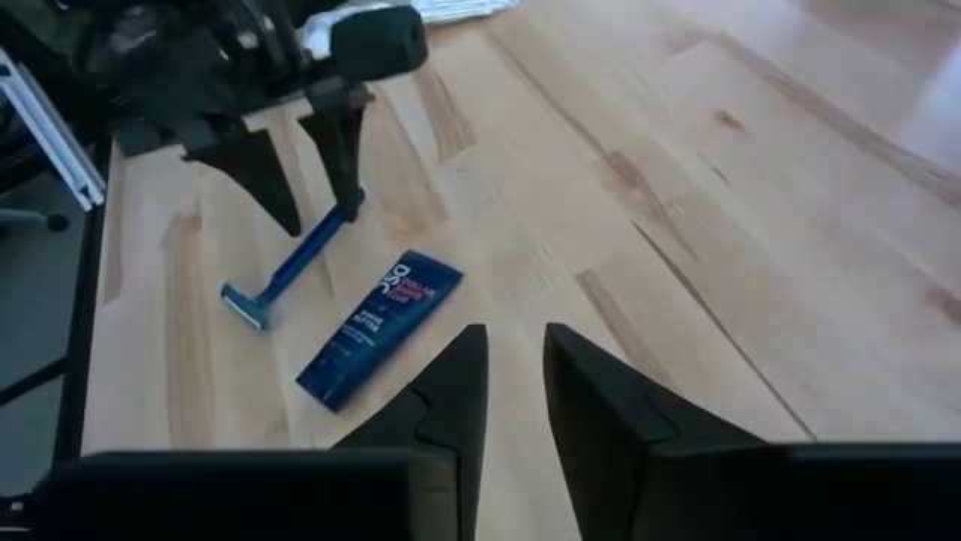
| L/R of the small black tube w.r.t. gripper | Left |
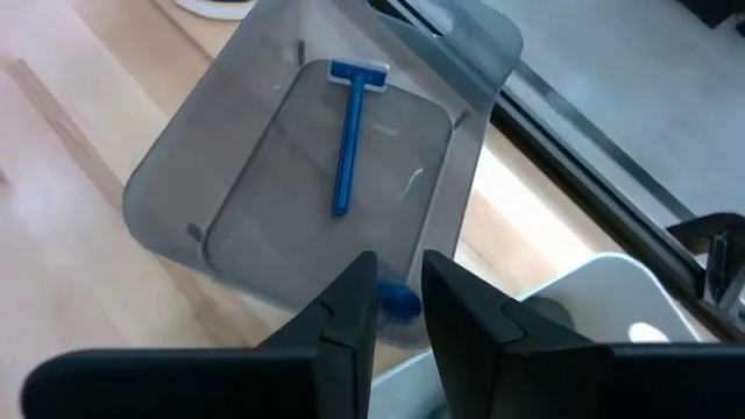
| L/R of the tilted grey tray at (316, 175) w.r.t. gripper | Left |
